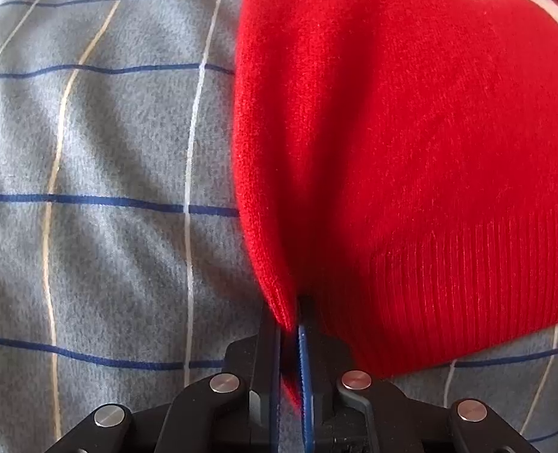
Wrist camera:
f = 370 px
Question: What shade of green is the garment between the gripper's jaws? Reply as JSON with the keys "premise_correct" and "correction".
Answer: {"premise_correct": false, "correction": "The garment is red, not green."}

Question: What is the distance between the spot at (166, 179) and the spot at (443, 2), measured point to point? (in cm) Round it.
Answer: 15

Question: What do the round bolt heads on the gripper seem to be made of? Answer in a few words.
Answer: Shiny metal

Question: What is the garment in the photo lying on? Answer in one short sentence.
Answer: It is lying on a grey checked cloth with blue and pale lines.

